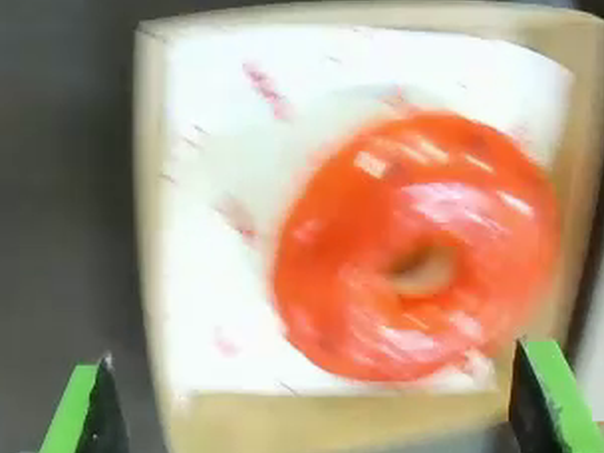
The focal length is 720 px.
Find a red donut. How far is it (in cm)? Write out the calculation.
Pixel: (418, 239)
Edge pixels: (275, 301), (551, 188)
Apparent size = √((551 - 275)² + (301 - 188)²) = 298 px
Actual size ≈ 9.0 cm
Depth = focal length × actual size / apparent size = 720 × 9.0 / 298 = 21.7 cm
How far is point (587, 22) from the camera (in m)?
0.201
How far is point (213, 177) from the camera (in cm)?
20.6
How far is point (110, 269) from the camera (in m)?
0.232
